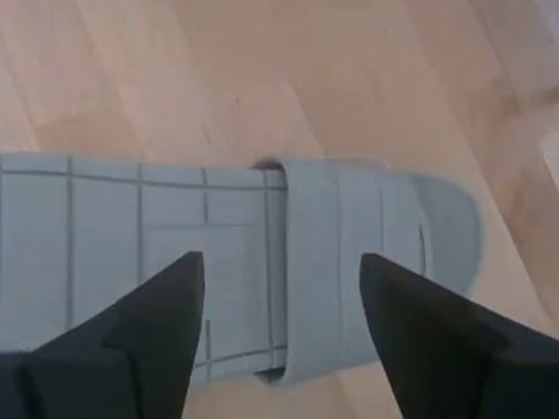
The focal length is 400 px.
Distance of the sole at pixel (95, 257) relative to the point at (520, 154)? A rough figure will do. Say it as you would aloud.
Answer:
twenty-seven centimetres
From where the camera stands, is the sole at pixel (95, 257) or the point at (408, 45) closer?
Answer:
the sole at pixel (95, 257)
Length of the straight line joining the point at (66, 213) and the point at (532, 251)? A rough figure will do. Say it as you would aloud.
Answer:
twenty-eight centimetres
